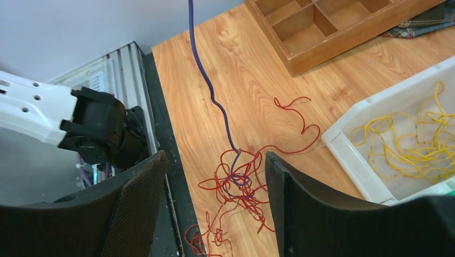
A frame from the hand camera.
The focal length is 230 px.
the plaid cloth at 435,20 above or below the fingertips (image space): above
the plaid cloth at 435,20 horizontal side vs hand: right
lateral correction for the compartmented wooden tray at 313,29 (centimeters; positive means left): -17.0
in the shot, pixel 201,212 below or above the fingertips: below
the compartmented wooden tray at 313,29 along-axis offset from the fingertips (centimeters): 33.8
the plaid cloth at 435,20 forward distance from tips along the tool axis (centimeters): 28.3
